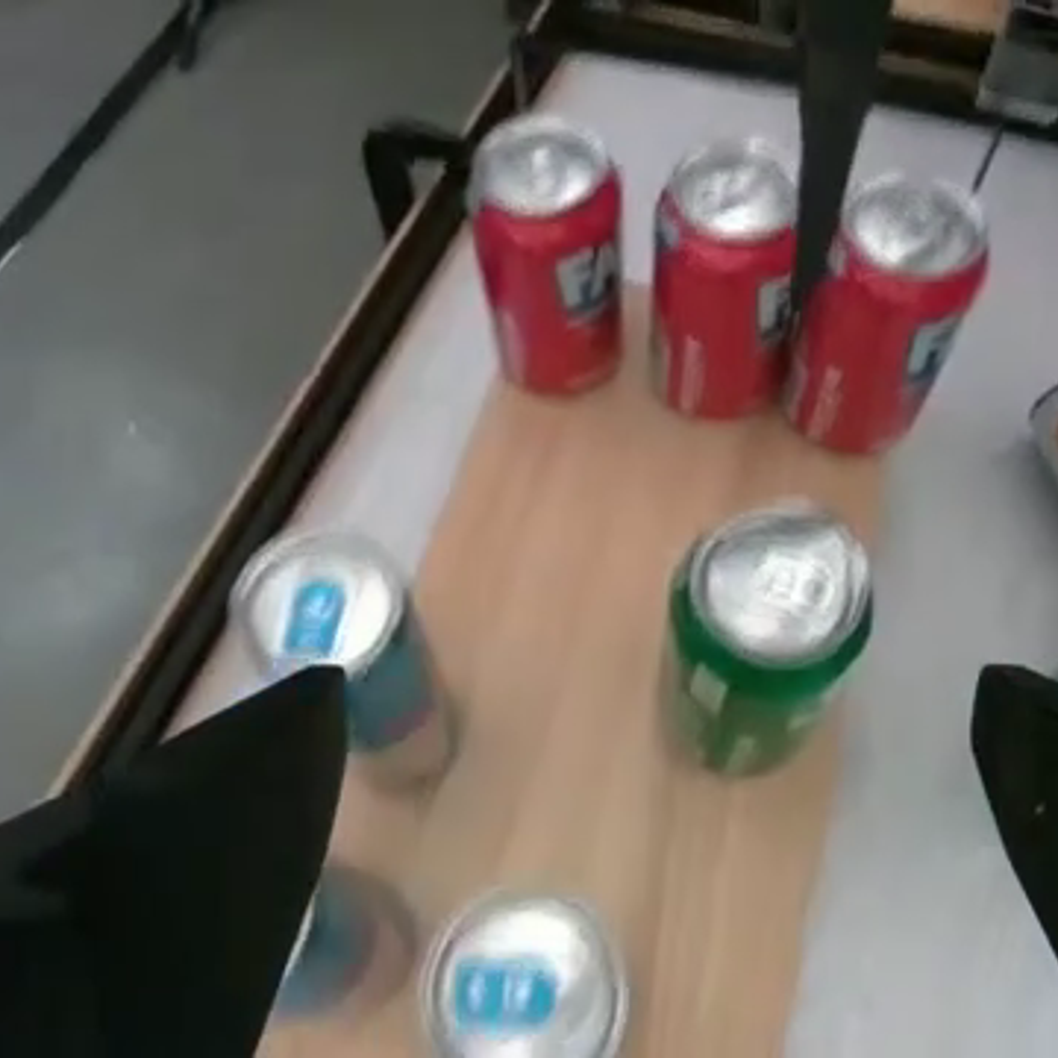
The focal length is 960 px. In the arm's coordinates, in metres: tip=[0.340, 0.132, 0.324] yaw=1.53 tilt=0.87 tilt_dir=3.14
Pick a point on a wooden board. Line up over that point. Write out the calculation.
Wooden board: pixel (571, 812)
Going straight down, the gripper lands at: (630, 961)
Gap right in the image ≈ -0.021 m
Gap up in the image ≈ 0.055 m
Image right, in the arm's axes = (cos(yaw), sin(yaw)) = (cos(1.53), sin(1.53)) = (0.041, 0.999)
Image up, in the arm's axes = (-sin(yaw), cos(yaw)) = (-0.999, 0.041)
Move = gap right × image right + gap up × image up = -0.021 × (0.041, 0.999) + 0.055 × (-0.999, 0.041) = (-0.056, -0.019) m
Goal = tip + move = (0.340, 0.132) + (-0.056, -0.019) = (0.284, 0.113) m
Distance to move = √((-0.056)² + (-0.019)²) = 0.059 m
Lined up before moving (within 0.02 m)? 0.059 ≥ 0.02, so no
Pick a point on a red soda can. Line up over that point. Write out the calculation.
Red soda can: pixel (545, 186)
Going straight down, the gripper lands at: (630, 961)
Gap right in the image ≈ -0.025 m
Gap up in the image ≈ 0.266 m
Image right, in the arm's axes = (cos(yaw), sin(yaw)) = (cos(1.53), sin(1.53)) = (0.041, 0.999)
Image up, in the arm's axes = (-sin(yaw), cos(yaw)) = (-0.999, 0.041)
Move = gap right × image right + gap up × image up = -0.025 × (0.041, 0.999) + 0.266 × (-0.999, 0.041) = (-0.267, -0.014) m
Goal = tip + move = (0.340, 0.132) + (-0.267, -0.014) = (0.073, 0.118) m
Distance to move = √((-0.267)² + (-0.014)²) = 0.267 m
Lined up before moving (within 0.02 m)? 0.267 ≥ 0.02, so no
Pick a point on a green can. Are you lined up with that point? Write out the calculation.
Green can: pixel (774, 601)
Going straight down, the gripper lands at: (630, 961)
Gap right in the image ≈ 0.045 m
Gap up in the image ≈ 0.088 m
Image right, in the arm's axes = (cos(yaw), sin(yaw)) = (cos(1.53), sin(1.53)) = (0.041, 0.999)
Image up, in the arm's axes = (-sin(yaw), cos(yaw)) = (-0.999, 0.041)
Move = gap right × image right + gap up × image up = 0.045 × (0.041, 0.999) + 0.088 × (-0.999, 0.041) = (-0.086, 0.049) m
Goal = tip + move = (0.340, 0.132) + (-0.086, 0.049) = (0.254, 0.181) m
Distance to move = √((-0.086)² + 0.049²) = 0.099 m
Lined up (within 0.02 m)? 0.099 ≥ 0.02, so no
